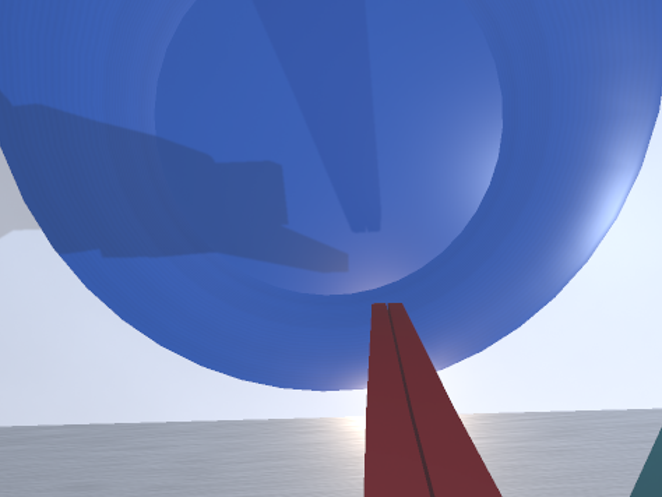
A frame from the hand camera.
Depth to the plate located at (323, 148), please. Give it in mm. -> approximately 135 millimetres
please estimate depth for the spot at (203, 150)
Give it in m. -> approximately 0.135 metres
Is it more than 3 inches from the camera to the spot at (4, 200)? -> yes
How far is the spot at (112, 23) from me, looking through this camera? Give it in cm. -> approximately 11.2 centimetres
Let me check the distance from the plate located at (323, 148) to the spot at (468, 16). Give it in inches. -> approximately 2.5 inches
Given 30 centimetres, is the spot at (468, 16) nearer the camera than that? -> yes
